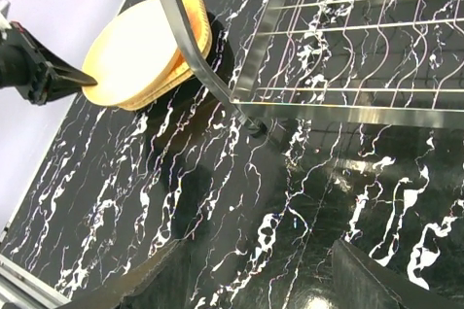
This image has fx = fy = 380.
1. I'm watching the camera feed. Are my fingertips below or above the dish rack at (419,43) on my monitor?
below
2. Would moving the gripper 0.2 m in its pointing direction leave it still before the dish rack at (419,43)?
yes
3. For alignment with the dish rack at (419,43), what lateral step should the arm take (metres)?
0.180 m to the right
